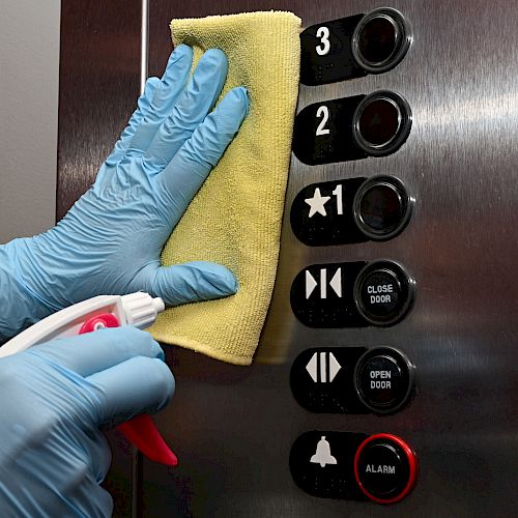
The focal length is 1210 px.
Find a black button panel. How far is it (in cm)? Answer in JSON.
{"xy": [351, 379], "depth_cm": 91.7}
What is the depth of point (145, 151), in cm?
106.7
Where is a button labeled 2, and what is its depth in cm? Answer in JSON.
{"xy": [351, 127], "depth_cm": 93.7}
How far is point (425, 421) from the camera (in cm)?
89.4
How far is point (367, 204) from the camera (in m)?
0.92
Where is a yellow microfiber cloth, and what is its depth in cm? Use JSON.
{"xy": [240, 185], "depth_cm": 97.1}
